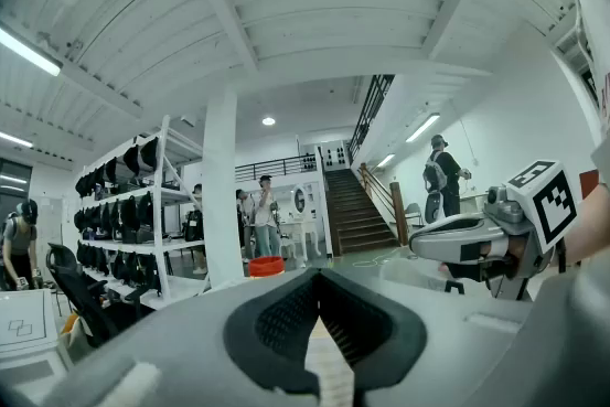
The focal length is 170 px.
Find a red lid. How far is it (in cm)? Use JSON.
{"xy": [268, 266], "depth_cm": 73.3}
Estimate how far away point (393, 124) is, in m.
3.27
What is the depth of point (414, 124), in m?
3.33
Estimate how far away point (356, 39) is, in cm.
139.5
